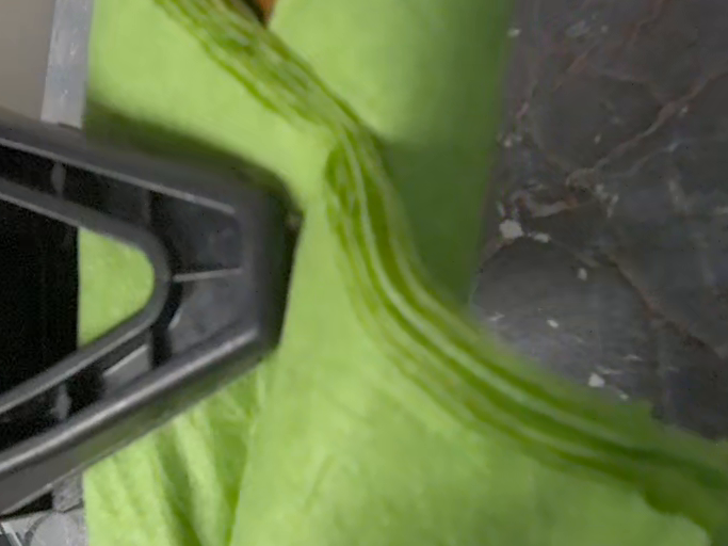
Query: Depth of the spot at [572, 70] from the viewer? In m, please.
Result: approx. 0.135m
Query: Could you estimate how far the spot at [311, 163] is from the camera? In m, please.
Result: approx. 0.077m
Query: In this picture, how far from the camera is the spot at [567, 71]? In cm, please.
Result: approx. 13.6cm
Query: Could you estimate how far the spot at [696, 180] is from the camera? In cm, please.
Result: approx. 11.7cm
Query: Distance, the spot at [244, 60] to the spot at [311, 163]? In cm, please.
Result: approx. 1.5cm
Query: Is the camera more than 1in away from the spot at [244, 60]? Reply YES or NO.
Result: YES
